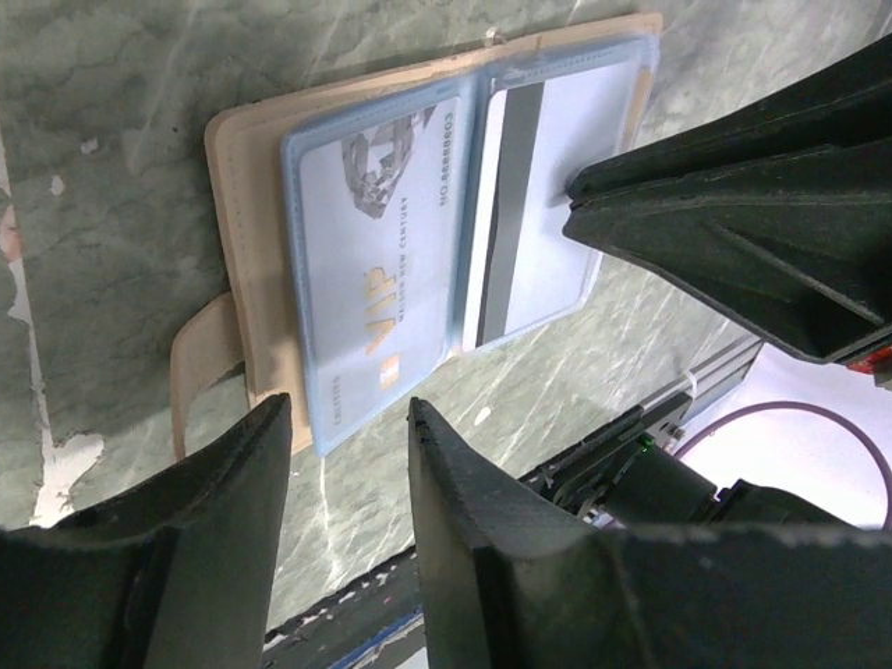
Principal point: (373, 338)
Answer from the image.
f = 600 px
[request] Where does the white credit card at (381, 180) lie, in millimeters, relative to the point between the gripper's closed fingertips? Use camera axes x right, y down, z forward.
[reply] (8, -55, -7)
